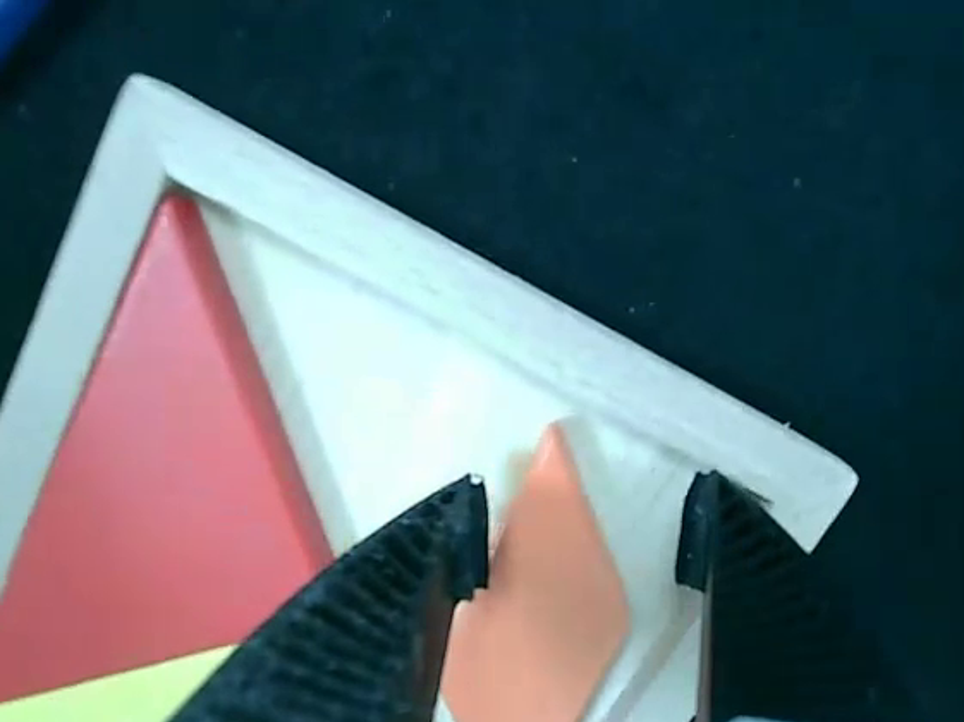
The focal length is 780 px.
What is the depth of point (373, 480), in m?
0.133
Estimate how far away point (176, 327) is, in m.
0.120
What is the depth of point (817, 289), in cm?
12.6
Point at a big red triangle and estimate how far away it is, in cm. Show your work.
Location: (152, 454)
Opposite edges: (62, 436), (327, 545)
Span in the image = √((327 − 62)² + (545 − 436)²) = 287 px
Actual span ≈ 4.5 cm
Depth = focal length × actual span ÷ span in the image = 780 × 4.5 ÷ 287 = 12.2 cm
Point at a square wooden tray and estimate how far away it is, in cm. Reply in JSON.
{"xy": [439, 281], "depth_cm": 12.2}
